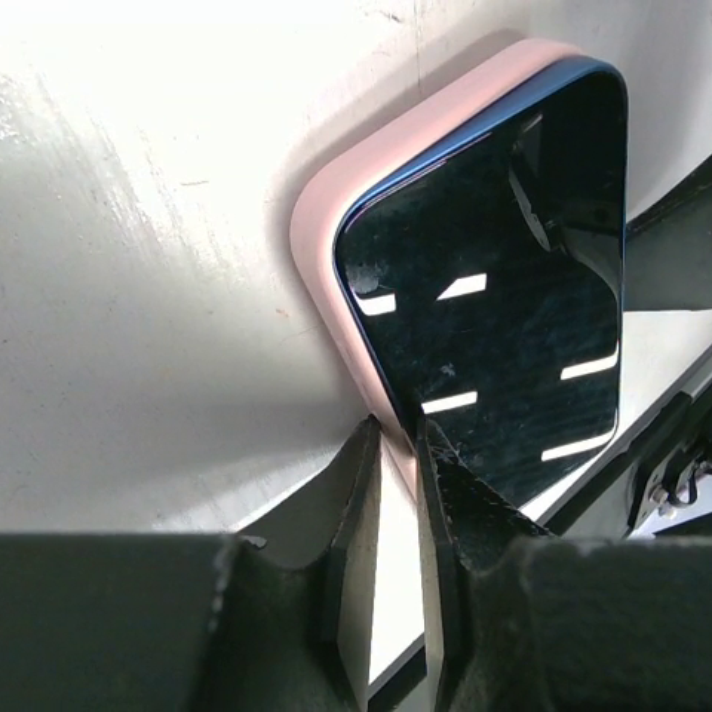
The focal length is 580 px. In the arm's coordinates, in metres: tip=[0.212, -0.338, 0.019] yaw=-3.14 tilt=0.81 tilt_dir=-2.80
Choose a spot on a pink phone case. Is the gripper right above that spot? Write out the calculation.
Pink phone case: at (315, 239)
Where the gripper would land: (397, 432)
Offset right in the image ≈ -0.021 m
Offset up in the image ≈ 0.061 m
Image right, in the arm's axes = (cos(yaw), sin(yaw)) = (cos(-3.14), sin(-3.14)) = (-1.000, -0.002)
Image up, in the arm's axes = (-sin(yaw), cos(yaw)) = (0.002, -1.000)
Move = offset right * image right + offset up * image up = -0.021 * (-1.000, -0.002) + 0.061 * (0.002, -1.000) = (0.021, -0.061) m
New position = tip + move = (0.212, -0.338) + (0.021, -0.061) = (0.233, -0.399) m
Distance to move = sqrt(0.021^2 + (-0.061)^2) = 0.065 m
Lined up (within 0.02 m)? 0.065 >= 0.02, so no
